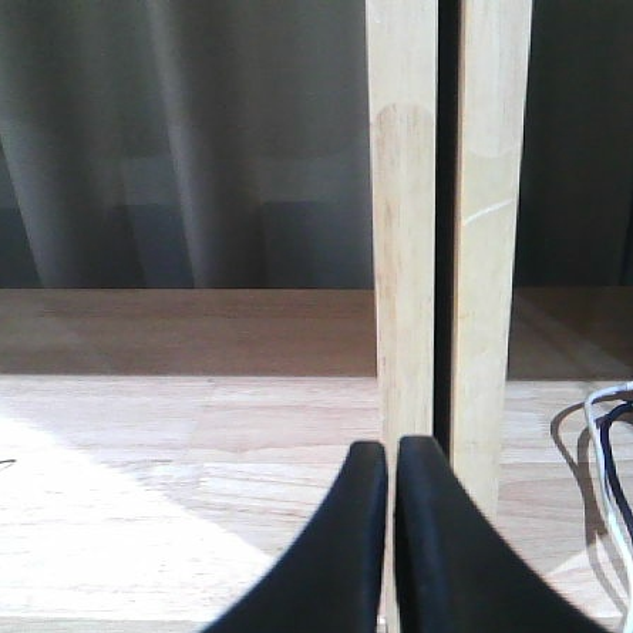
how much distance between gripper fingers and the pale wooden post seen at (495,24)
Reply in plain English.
Straight-line range from the fingertips to the pale wooden post seen at (495,24): 12.3 cm.

